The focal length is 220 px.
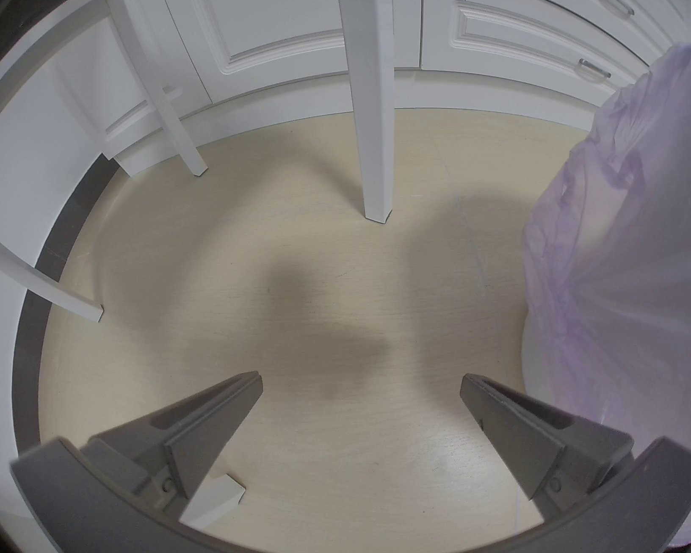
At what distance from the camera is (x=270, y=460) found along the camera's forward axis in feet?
0.521

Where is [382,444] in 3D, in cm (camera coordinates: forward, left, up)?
(15.5, -2.9, -14.1)

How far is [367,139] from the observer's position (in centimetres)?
15.5

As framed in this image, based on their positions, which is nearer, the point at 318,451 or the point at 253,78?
the point at 318,451

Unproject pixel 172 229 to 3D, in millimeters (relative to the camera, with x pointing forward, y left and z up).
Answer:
(307, 287, 75)

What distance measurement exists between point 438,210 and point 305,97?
34.3 cm

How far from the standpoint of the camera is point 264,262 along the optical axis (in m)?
0.247

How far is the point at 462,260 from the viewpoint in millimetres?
213

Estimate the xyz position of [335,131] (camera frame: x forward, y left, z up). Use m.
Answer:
(0.350, 0.020, 0.262)

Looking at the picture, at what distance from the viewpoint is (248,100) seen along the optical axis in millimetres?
341

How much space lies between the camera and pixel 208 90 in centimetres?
29.9

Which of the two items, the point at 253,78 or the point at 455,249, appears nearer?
the point at 455,249

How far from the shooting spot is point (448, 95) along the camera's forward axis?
1.063ft

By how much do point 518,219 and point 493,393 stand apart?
0.252 m

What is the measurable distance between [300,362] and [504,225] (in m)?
0.274

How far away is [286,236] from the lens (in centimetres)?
25.9

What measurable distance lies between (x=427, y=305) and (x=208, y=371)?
9.20 inches

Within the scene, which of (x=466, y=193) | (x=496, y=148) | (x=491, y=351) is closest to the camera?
(x=491, y=351)

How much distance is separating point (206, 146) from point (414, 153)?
0.460 meters

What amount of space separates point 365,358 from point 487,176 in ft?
0.962

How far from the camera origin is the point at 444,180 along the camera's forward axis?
0.866 ft

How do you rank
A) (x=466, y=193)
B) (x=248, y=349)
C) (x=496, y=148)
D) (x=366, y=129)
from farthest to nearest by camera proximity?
1. (x=496, y=148)
2. (x=466, y=193)
3. (x=248, y=349)
4. (x=366, y=129)

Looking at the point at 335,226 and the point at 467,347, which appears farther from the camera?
the point at 335,226
